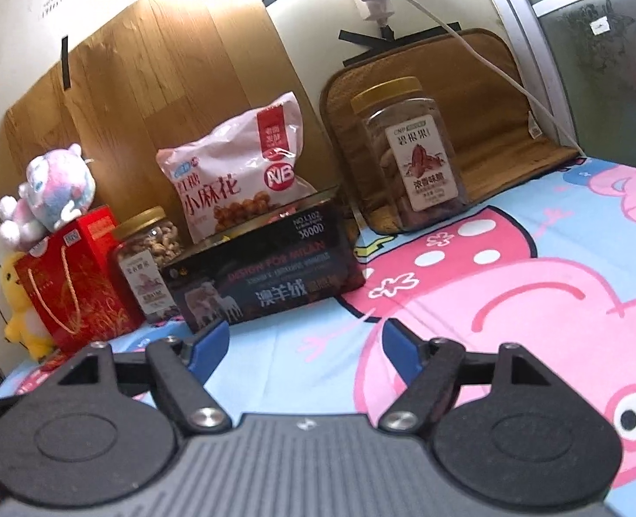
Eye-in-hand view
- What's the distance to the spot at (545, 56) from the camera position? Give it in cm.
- ~36.9 cm
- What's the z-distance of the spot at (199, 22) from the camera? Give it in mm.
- ~408 mm
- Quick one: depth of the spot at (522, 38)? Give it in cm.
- ~39.0 cm
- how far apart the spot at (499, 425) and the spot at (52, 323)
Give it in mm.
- ~633 mm
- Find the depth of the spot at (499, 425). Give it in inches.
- ~1.9 in
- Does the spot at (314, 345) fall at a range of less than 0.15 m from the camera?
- no
